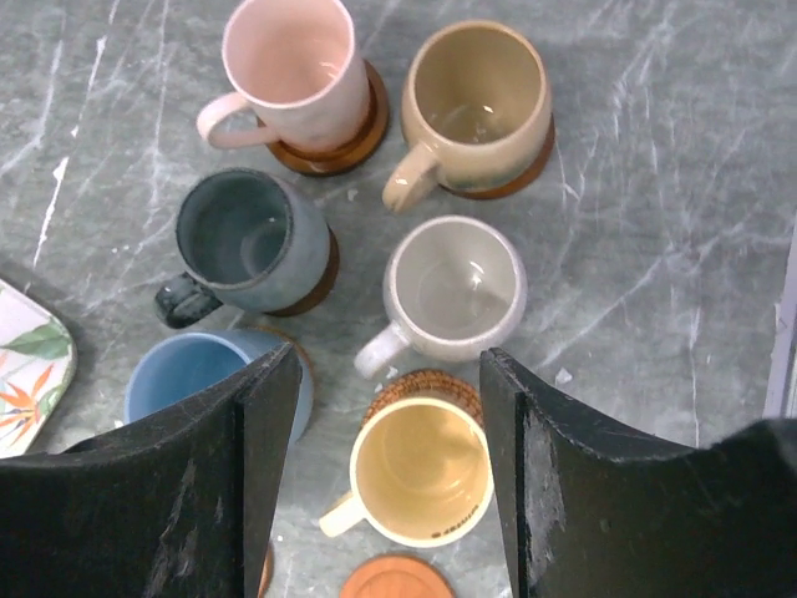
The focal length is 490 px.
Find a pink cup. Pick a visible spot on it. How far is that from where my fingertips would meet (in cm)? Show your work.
Where the fingertips would meet: at (397, 351), depth ≈ 14.9 cm
Pink cup: at (294, 67), depth ≈ 37.5 cm
Forward = object depth − fingertip depth = 37.5 − 14.9 = 22.6 cm
Right of the fingertips ≈ -8.4 cm
Down from the fingertips ≈ -19.2 cm
Total distance = √(forward² + right² + down²) = √(22.6² + (-8.4)² + (-19.2)²) = 30.8 cm
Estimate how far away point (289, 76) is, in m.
0.376
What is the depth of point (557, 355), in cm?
37.1
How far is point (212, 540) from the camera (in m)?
0.081
